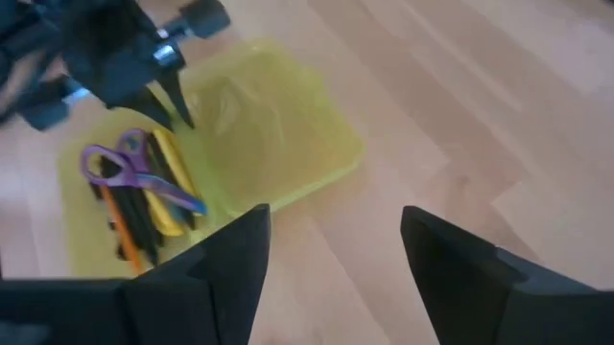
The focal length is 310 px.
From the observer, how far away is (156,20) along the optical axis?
0.45 meters

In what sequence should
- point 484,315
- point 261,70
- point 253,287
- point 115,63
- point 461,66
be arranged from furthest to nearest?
point 261,70 > point 461,66 > point 115,63 > point 253,287 > point 484,315

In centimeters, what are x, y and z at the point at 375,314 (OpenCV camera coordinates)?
(5.9, 12.1, 26.1)

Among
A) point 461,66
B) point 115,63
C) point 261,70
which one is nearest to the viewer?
point 115,63

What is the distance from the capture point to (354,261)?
28.0 cm

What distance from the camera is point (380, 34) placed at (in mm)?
364

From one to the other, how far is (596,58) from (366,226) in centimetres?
28.4

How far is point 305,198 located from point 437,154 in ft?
0.45

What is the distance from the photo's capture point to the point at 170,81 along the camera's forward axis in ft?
0.93

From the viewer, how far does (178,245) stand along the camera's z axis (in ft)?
1.03

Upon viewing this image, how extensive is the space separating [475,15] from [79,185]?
500mm

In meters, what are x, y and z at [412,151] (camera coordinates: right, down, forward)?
(0.104, -0.019, 0.307)

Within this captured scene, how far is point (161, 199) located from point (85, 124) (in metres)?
0.19

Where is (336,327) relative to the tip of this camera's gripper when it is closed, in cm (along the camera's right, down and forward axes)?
(1.5, 11.4, 15.4)

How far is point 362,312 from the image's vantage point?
264mm

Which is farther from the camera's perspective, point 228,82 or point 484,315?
point 228,82

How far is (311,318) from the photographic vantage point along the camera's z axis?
269mm

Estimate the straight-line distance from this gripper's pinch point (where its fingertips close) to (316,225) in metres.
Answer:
0.19

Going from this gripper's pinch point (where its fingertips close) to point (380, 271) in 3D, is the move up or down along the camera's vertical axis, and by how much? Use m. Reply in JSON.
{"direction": "down", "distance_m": 0.070}

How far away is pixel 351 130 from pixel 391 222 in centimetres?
10.4

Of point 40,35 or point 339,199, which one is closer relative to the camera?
point 339,199

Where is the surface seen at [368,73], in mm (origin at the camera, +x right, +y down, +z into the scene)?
(70, -110, 348)

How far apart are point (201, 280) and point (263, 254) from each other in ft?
0.13

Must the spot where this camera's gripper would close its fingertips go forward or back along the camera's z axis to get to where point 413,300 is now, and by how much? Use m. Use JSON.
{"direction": "forward", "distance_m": 0.151}

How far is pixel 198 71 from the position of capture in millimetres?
395

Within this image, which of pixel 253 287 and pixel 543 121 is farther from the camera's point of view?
pixel 543 121

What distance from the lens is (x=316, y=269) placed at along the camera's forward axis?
0.28 m
